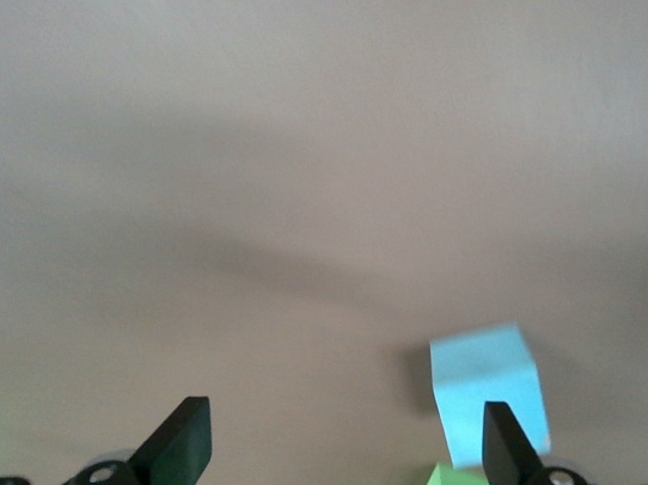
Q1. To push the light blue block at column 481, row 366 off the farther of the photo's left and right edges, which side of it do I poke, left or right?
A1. right

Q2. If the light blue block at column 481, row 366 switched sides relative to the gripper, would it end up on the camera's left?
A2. yes

